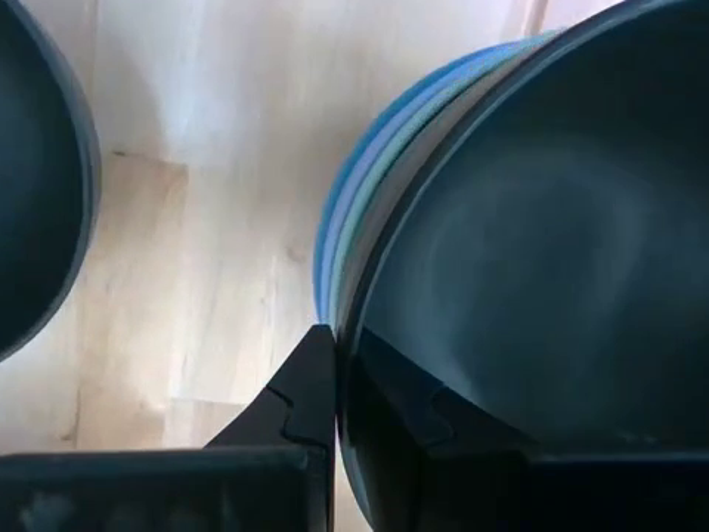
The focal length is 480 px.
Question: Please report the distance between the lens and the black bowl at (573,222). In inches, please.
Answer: 5.7 inches

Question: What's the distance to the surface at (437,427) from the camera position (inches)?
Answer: 2.6 inches

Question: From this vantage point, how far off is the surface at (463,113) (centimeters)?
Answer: 8.7 centimeters

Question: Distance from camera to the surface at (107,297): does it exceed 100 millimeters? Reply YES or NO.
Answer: YES

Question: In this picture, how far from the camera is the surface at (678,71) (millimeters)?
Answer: 120 millimeters

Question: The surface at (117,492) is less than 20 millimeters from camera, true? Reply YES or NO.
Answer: NO

